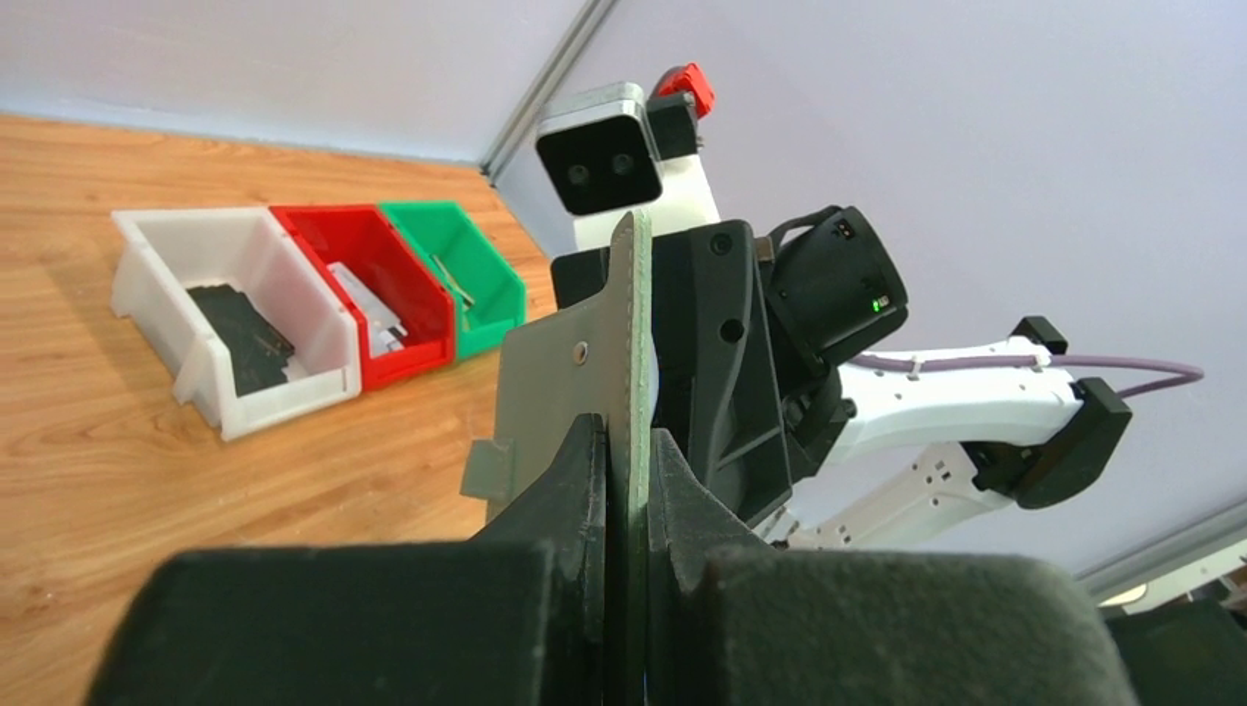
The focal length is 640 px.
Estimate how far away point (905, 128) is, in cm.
77.9
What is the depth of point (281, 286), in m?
0.552
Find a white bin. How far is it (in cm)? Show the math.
Pixel: (205, 246)
Opposite edges: (158, 210), (304, 413)
Size in the image = √((304 - 158)² + (413 - 210)²) = 250 px
Actual size ≈ 19.0 cm
Depth = focal length · actual size / size in the image = 640 · 19.0 / 250 = 48.6 cm
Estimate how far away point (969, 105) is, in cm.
73.9
